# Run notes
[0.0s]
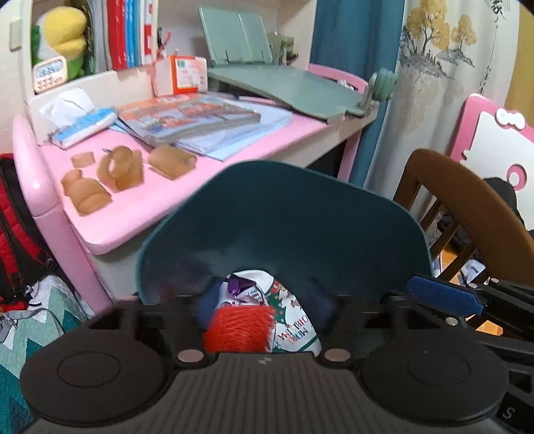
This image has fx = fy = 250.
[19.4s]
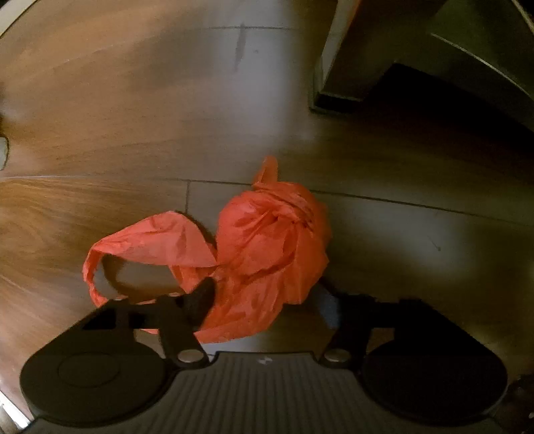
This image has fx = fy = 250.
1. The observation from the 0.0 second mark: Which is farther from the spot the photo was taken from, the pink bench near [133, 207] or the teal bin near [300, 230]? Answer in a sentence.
Seen from the camera, of the pink bench near [133, 207] and the teal bin near [300, 230] the further one is the teal bin.
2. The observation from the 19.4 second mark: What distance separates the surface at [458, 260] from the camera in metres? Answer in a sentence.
Seen from the camera, the surface at [458, 260] lies at a depth of 0.167 metres.
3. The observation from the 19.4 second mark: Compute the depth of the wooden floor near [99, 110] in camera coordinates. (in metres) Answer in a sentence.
Measured from the camera, the wooden floor near [99, 110] is 0.171 metres away.
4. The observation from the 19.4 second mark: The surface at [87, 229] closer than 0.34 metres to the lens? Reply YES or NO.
YES
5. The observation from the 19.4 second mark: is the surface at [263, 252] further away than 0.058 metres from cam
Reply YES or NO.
YES
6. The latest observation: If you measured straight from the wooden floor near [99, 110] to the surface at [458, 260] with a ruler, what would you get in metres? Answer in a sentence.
Measured in 3D, the distance from the wooden floor near [99, 110] to the surface at [458, 260] is 0.343 metres.
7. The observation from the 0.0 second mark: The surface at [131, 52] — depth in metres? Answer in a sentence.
The range from the camera to the surface at [131, 52] is 0.374 metres.
